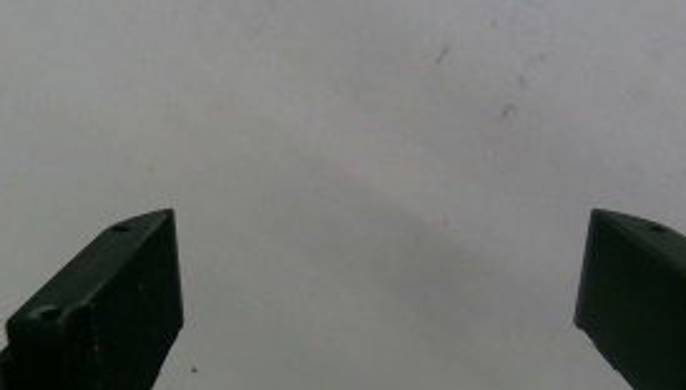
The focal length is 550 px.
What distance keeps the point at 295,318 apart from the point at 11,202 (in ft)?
0.366

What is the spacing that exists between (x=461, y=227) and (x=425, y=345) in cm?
3.9

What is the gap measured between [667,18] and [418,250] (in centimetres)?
10.3

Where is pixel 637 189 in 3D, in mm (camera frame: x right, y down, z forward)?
(88, -1, 166)

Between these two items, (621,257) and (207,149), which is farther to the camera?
(207,149)

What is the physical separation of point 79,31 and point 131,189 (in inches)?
2.41

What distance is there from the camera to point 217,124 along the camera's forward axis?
0.606 ft

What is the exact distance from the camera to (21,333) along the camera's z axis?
0.063 metres

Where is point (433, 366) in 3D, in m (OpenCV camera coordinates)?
(0.028, 0.053, 0.170)

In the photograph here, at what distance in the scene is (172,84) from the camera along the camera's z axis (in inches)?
7.41

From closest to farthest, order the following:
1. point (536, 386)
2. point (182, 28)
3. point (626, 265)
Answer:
point (626, 265) → point (536, 386) → point (182, 28)

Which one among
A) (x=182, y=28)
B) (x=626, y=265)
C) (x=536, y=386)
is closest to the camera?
(x=626, y=265)

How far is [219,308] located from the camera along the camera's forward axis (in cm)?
18.0

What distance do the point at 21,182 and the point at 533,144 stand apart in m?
0.177

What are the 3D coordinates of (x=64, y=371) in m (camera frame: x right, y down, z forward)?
(-0.033, 0.021, 0.063)

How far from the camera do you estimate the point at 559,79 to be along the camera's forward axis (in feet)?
0.563

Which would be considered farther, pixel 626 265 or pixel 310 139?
pixel 310 139

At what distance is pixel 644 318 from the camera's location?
87mm

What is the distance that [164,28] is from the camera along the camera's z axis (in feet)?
0.623

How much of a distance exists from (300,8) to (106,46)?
2.78 inches

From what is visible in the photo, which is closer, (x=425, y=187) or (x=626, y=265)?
(x=626, y=265)

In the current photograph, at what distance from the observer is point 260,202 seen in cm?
18.1

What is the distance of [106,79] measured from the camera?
0.628 ft
